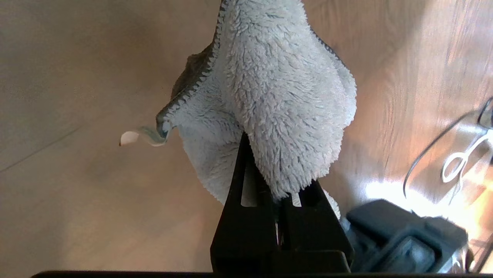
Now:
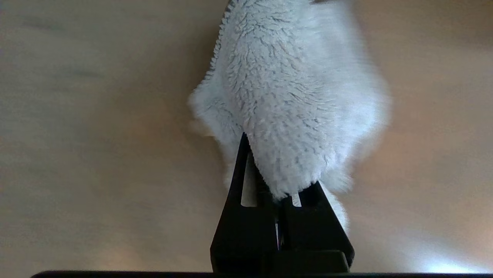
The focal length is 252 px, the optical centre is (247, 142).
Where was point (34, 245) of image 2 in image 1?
[123, 95]
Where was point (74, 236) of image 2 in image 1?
[142, 92]
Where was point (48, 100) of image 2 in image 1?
[125, 10]
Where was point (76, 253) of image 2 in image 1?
[143, 101]
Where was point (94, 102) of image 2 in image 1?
[147, 12]
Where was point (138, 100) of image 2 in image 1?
[169, 12]
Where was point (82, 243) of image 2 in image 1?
[146, 96]
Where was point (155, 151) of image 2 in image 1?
[179, 42]
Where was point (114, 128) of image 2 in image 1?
[158, 28]
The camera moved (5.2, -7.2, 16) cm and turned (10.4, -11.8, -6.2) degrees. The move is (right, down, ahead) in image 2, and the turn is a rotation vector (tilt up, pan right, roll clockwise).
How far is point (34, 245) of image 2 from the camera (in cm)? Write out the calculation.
In image 1: (123, 95)
Lens distortion: small
Without the rotation = (123, 95) rotated by (-10.4, 11.8, 6.2) degrees = (187, 134)
Parallax in x = 187 − 34 = 153 px
Pixels from centre = 187 − 247 = -60 px
Depth = (focal length × move right − pixels from centre × move ahead) / parallax = (252 × 5.2 − (-60) × 16) / 153 = (1310.4 − (-960)) / 153 = 2270.4 / 153 = 14.8 cm
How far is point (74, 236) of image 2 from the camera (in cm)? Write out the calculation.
In image 1: (142, 92)
Lens distortion: small
Without the rotation = (142, 92) rotated by (-10.4, 11.8, 6.2) degrees = (203, 133)
Parallax in x = 203 − 74 = 129 px
Pixels from centre = 203 − 247 = -44 px
Depth = (focal length × move right − pixels from centre × move ahead) / parallax = (252 × 5.2 − (-44) × 16) / 129 = (1310.4 − (-704)) / 129 = 2014.4 / 129 = 15.6 cm
